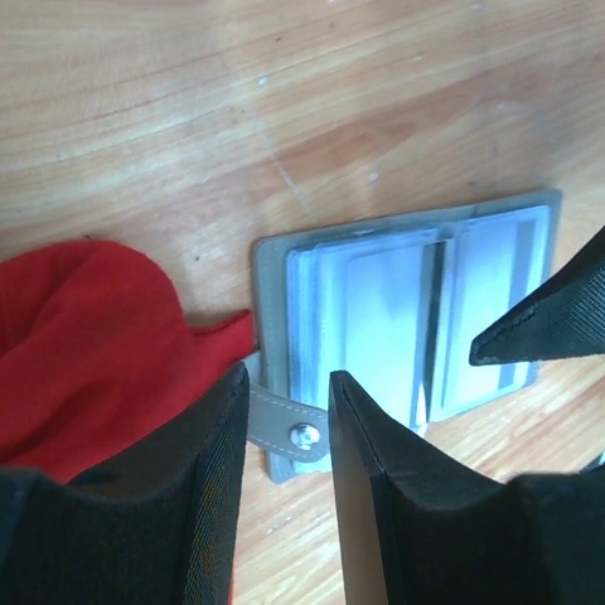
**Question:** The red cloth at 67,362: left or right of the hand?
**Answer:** left

